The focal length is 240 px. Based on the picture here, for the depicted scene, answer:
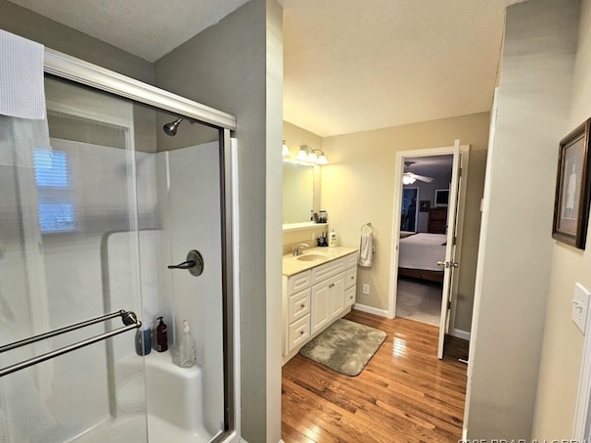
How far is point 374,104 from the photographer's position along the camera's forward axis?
7.59 feet

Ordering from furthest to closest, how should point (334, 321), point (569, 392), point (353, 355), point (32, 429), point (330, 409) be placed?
point (334, 321)
point (353, 355)
point (330, 409)
point (32, 429)
point (569, 392)

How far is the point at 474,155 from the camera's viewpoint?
2508 mm

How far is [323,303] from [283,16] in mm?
2319

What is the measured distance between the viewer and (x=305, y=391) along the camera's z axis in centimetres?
185

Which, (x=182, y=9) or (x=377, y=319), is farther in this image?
(x=377, y=319)

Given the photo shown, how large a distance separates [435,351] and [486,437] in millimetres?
1147

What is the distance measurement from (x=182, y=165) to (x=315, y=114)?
159 centimetres

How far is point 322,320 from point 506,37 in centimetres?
246

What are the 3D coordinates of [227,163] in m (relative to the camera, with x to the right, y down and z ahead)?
(-0.35, -0.30, 1.29)

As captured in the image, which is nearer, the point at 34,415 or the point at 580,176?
the point at 580,176

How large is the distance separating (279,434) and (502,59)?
2302mm

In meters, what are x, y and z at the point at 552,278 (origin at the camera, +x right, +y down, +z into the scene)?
(1.16, 0.26, 1.08)

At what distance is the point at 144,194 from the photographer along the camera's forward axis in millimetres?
1645

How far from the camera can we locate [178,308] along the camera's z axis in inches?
67.8

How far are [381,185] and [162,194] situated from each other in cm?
240

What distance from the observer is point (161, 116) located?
5.25 ft

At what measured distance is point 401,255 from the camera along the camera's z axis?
14.1 ft

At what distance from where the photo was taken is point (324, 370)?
2083mm

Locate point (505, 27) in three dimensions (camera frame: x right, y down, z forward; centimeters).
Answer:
(103, -94, 119)

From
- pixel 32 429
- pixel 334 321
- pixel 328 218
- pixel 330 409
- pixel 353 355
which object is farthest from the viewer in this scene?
pixel 328 218

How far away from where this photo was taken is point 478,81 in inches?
72.7

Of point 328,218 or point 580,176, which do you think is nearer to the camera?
point 580,176
